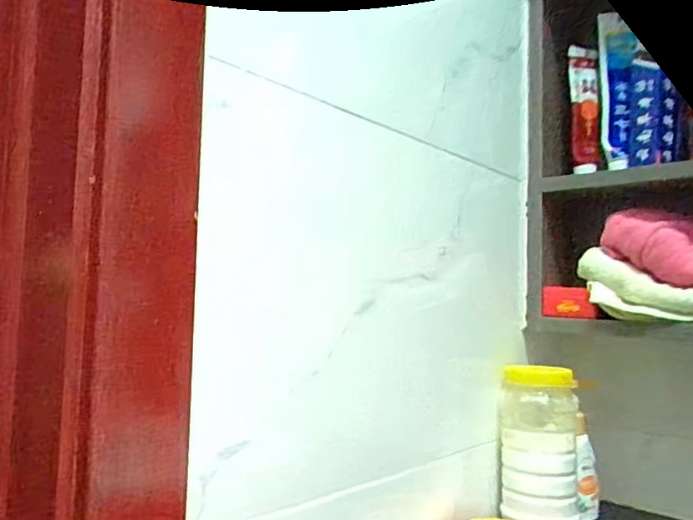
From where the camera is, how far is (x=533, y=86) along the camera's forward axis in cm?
73.2

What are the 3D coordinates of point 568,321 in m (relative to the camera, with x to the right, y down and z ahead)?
(0.255, 0.071, 0.666)

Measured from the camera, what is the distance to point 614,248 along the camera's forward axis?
0.655 m

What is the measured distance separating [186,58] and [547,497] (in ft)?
1.786

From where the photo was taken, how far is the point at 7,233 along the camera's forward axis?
1.157 feet

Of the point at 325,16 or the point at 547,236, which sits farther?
the point at 325,16

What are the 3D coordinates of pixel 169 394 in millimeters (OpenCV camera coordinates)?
(-102, 77, 332)

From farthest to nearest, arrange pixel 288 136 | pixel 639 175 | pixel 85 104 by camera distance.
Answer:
1. pixel 288 136
2. pixel 639 175
3. pixel 85 104

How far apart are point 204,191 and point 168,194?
23.14 inches

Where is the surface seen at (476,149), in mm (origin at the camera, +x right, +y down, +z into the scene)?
(179, -153, 799)

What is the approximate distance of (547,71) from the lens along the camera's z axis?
28.88 inches

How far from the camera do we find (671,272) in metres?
0.599

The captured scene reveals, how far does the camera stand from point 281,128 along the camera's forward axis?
895 mm

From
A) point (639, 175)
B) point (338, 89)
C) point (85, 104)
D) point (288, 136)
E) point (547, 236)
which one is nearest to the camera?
point (85, 104)

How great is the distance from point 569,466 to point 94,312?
520 millimetres

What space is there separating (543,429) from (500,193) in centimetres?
28.3

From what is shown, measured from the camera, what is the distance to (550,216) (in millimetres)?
697

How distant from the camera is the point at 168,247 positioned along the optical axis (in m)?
0.331

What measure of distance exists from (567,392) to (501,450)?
0.321 ft

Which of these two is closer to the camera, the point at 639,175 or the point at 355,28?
the point at 639,175

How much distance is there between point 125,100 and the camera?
320 millimetres

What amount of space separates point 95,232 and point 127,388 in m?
0.086

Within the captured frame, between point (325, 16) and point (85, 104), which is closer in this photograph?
point (85, 104)
